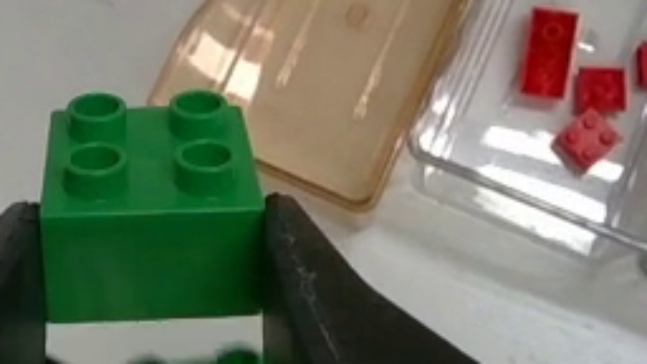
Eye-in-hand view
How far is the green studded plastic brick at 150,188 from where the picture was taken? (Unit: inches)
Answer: 5.6
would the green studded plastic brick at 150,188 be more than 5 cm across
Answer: no
